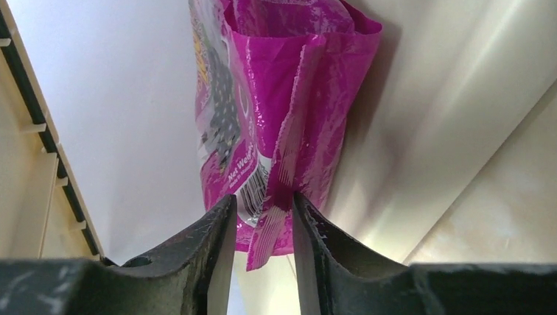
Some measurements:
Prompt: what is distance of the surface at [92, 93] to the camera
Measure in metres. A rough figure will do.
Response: About 0.47 metres.

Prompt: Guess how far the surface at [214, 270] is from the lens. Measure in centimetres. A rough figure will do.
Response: About 8 centimetres.

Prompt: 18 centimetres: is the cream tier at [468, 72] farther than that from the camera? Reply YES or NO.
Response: NO.

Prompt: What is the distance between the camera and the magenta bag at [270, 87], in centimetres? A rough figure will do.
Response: About 11 centimetres.

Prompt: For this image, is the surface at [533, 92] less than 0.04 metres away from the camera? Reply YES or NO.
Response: NO.

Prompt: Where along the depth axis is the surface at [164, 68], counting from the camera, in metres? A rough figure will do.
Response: About 0.48 metres.

